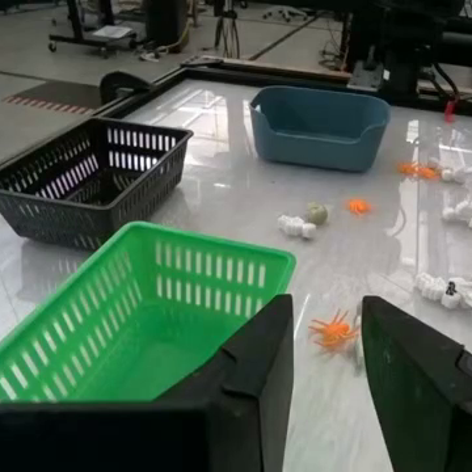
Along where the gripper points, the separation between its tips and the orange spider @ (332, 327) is 0.15 m.
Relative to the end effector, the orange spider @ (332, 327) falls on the right.
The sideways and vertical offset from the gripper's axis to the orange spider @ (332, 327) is 0.02 m to the right and 0.09 m down.
